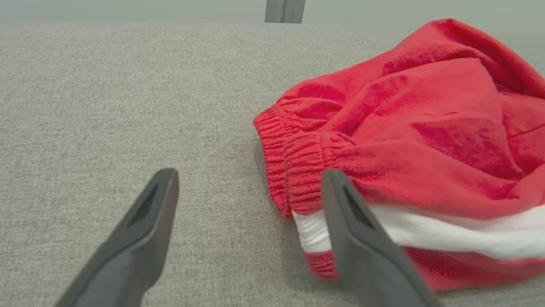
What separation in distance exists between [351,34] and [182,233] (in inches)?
11.79

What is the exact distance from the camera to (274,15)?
673mm

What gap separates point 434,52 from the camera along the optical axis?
9.83 inches

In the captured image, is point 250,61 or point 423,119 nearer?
point 423,119

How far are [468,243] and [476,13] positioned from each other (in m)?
0.784

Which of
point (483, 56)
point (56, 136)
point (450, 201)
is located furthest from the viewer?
point (483, 56)

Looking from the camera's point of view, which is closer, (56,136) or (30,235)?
(30,235)

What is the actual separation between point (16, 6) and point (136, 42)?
40.1cm

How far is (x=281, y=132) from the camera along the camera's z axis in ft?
0.600

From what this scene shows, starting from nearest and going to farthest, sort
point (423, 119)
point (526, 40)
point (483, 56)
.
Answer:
point (423, 119)
point (483, 56)
point (526, 40)

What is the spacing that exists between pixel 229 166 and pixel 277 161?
0.036m

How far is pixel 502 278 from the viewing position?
0.550 ft

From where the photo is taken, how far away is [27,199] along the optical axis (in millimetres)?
168

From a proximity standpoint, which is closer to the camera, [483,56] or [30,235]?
[30,235]

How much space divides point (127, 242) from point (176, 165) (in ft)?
0.416

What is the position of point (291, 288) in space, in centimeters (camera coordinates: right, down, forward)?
(0.8, 6.0, 15.8)

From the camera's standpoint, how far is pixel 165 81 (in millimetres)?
260

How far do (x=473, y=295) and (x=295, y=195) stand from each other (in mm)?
104

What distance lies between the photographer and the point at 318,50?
1.098 feet

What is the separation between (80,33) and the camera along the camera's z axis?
31.7 cm

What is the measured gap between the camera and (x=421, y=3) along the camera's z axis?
2.369 ft

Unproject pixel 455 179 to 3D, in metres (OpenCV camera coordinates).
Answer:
(0.074, 0.011, 0.151)

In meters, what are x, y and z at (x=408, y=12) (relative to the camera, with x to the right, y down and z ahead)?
(0.267, -0.277, 0.730)
